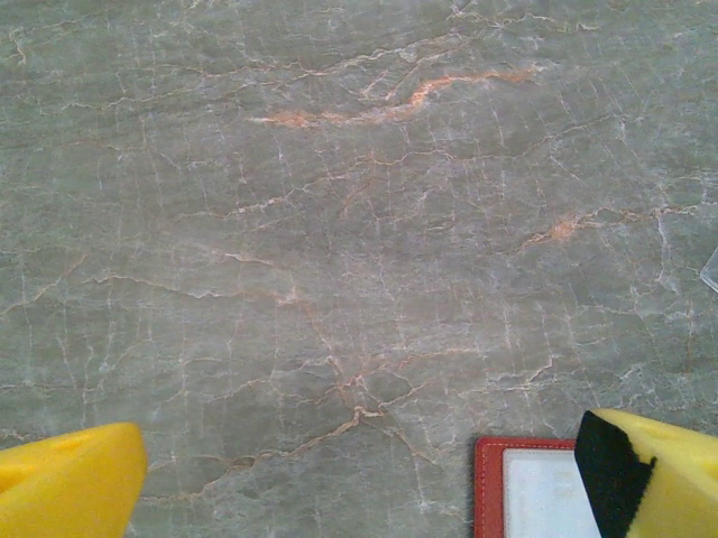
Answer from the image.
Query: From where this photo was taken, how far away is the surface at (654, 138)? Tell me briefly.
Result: Looking through the camera, the surface at (654, 138) is about 269 millimeters away.
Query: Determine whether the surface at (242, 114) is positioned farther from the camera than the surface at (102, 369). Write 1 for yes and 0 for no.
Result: 1
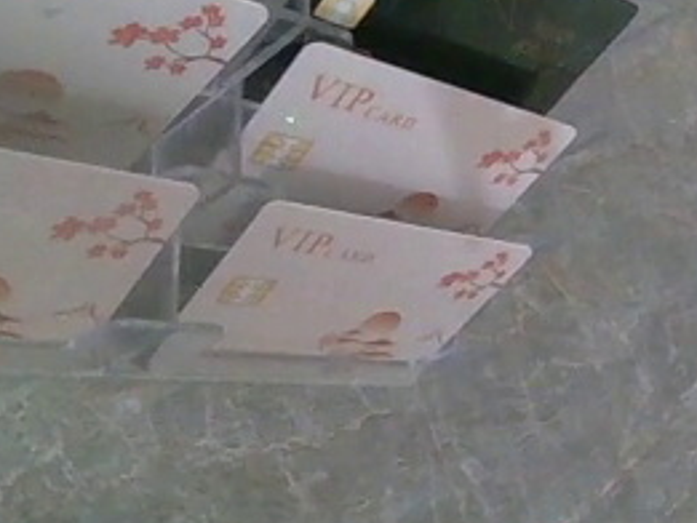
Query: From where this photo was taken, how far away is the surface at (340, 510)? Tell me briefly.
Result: Looking through the camera, the surface at (340, 510) is about 273 millimeters away.
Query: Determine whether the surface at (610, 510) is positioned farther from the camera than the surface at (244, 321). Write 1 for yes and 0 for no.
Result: 1
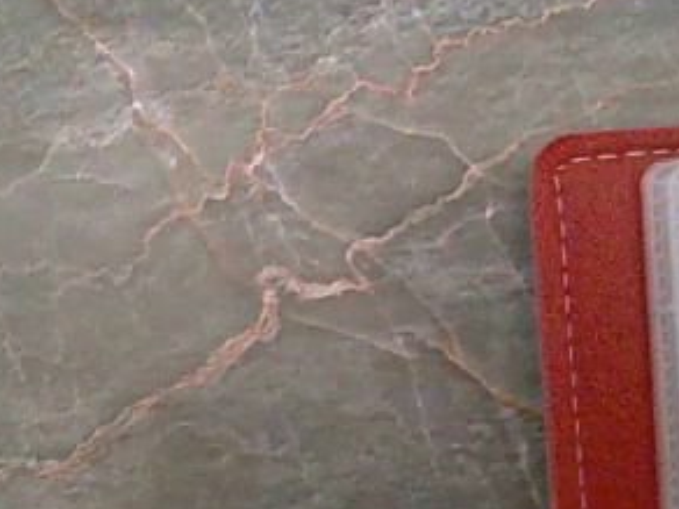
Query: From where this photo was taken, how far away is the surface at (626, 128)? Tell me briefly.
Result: Looking through the camera, the surface at (626, 128) is about 113 millimeters away.
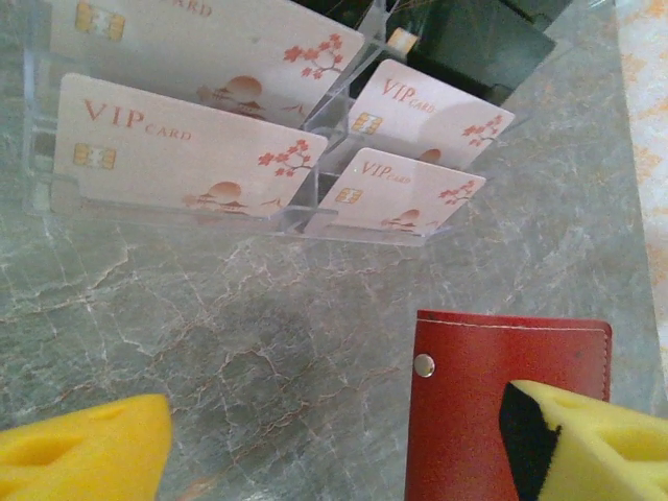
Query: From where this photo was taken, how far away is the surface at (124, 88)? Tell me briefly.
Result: Looking through the camera, the surface at (124, 88) is about 113 millimeters away.
